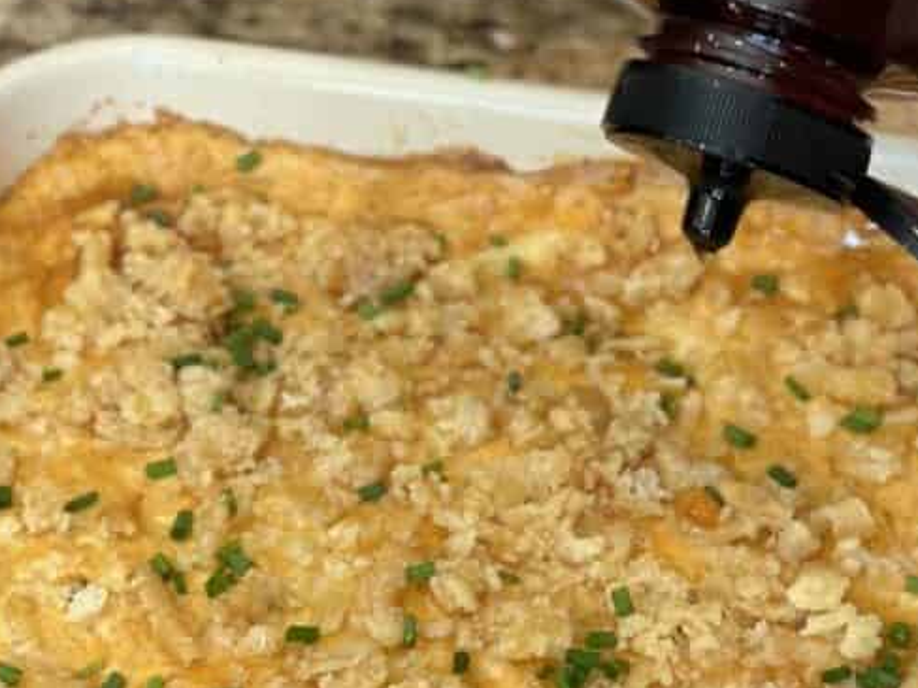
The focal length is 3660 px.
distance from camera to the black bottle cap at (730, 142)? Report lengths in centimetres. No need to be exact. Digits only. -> 53
